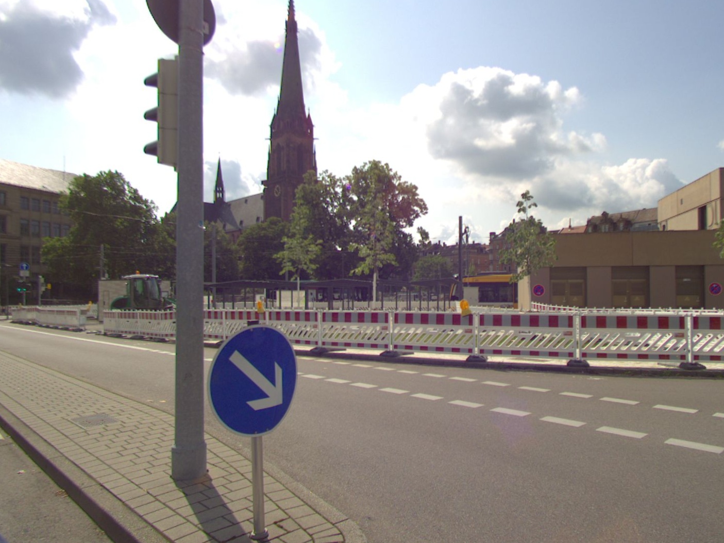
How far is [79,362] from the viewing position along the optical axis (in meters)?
12.8

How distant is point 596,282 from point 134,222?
69.6 m

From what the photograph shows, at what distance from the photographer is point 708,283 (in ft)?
78.6

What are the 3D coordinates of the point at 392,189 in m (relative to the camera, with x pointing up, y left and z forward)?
(11.25, -4.43, 72.68)

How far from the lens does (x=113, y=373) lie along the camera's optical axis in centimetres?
1052

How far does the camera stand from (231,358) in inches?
526

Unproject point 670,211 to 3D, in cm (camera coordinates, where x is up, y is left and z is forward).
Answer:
(358, -1900, 3050)

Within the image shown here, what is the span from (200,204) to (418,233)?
233ft

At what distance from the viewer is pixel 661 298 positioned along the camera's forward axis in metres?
24.4

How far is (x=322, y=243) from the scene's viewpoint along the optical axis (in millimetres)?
23876

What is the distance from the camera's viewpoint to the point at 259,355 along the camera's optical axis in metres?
14.2

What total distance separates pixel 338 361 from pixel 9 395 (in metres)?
6.85

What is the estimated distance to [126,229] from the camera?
80.3 metres

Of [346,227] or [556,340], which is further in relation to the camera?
[346,227]

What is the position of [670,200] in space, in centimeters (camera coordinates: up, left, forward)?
(425, -1906, 3067)

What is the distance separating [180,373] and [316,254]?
13.9 meters

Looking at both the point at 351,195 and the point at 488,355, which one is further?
the point at 351,195

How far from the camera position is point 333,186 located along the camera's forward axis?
252 feet

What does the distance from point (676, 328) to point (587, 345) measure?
6809mm

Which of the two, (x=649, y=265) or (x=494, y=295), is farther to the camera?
(x=494, y=295)

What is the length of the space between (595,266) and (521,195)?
8369 millimetres

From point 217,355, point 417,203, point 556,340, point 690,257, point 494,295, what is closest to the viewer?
point 217,355

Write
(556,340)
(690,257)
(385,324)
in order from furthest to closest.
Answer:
1. (690,257)
2. (556,340)
3. (385,324)
